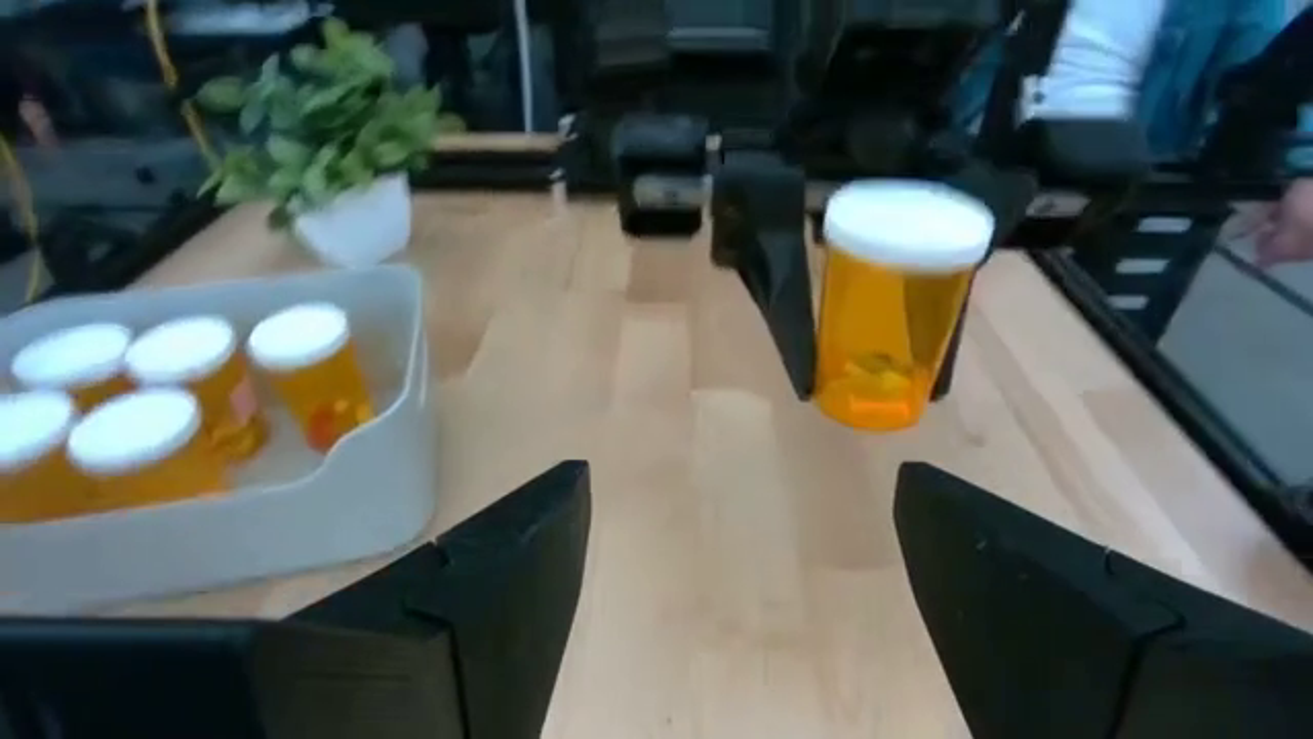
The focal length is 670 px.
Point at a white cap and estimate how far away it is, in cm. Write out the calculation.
Position in the image: (909, 224)
Opposite edges: (825, 210), (991, 238)
Span in pixels = sqrt((991 - 825)^2 + (238 - 210)^2) = 168 px
Actual span ≈ 4.5 cm
Distance = focal length * actual span / span in pixels = 670 * 4.5 / 168 = 17.9 cm
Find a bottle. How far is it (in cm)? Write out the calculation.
Position in the image: (298, 345)
Opposite edges: (279, 396), (353, 346)
Span in pixels = sqrt((353 - 279)^2 + (396 - 346)^2) = 89 px
Actual span ≈ 4.2 cm
Distance = focal length * actual span / span in pixels = 670 * 4.2 / 89 = 31.6 cm
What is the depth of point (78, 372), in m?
0.30
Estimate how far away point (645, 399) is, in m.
0.39
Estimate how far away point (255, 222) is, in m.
0.58
